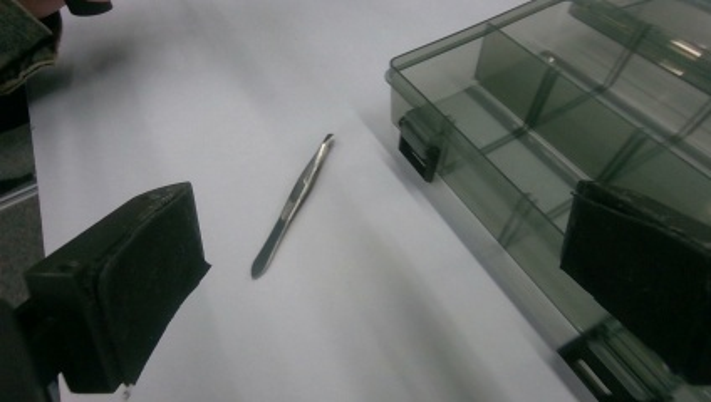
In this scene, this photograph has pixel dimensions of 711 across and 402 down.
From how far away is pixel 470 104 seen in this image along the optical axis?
0.718ft

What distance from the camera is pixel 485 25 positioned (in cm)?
19.6

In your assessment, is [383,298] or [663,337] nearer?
[663,337]

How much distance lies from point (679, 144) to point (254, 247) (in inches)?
8.98

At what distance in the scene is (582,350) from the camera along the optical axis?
0.128 m

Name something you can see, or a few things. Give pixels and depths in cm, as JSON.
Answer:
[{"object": "tweezers", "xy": [294, 205], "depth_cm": 18.6}, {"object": "box", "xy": [488, 220], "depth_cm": 16.5}]

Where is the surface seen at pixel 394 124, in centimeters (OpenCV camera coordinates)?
(2.3, -4.4, 21.0)

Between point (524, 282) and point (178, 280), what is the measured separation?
139mm

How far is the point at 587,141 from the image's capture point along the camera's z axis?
174 millimetres

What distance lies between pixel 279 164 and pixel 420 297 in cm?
10.5

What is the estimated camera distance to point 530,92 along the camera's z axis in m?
0.191

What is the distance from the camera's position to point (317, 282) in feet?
0.542

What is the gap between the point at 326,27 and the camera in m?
0.277

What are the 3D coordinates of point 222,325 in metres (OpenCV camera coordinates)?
(-0.057, 0.054, 0.157)

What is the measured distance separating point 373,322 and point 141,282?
0.347ft

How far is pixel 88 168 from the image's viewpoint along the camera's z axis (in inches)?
8.45

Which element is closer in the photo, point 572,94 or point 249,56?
point 572,94

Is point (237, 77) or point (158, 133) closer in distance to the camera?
point (158, 133)
